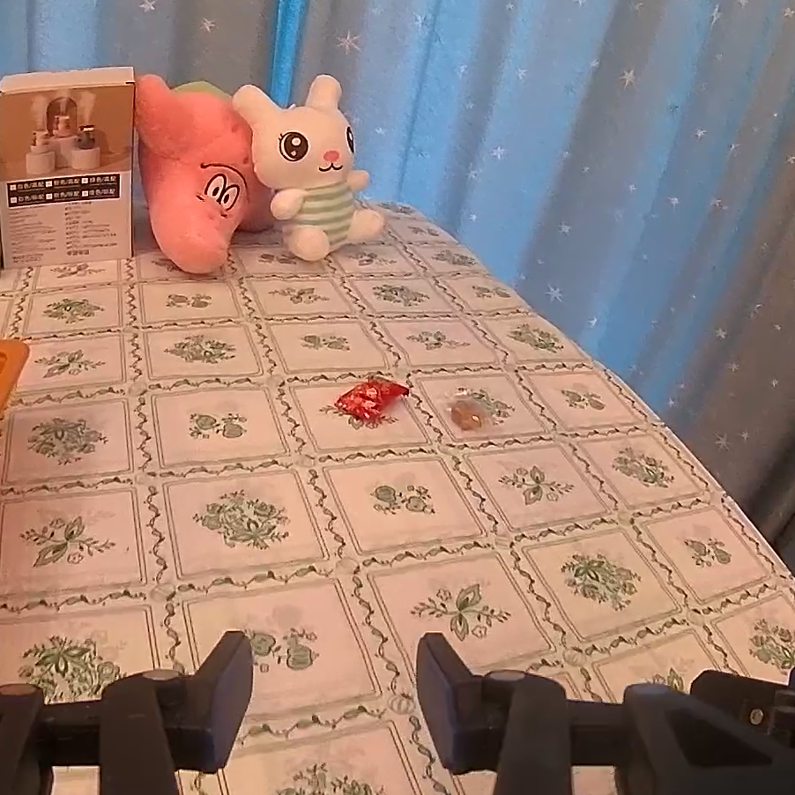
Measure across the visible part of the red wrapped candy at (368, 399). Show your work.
Physical span: about 4.0 cm
Endpoints: (350, 417), (389, 379)
Span in the image = sqrt((389 - 350)^2 + (417 - 379)^2) = 54 px
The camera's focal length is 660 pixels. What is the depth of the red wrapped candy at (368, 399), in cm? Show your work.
Depth = focal length * physical span / span in the image = 660 * 4.0 / 54 = 48.9 cm
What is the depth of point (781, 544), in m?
1.190
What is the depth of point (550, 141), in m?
0.825
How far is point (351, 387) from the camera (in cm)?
48.2
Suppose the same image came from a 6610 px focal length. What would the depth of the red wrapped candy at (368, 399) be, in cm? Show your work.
Depth = focal length * physical span / span in the image = 6610 * 4.0 / 54 = 489.6 cm
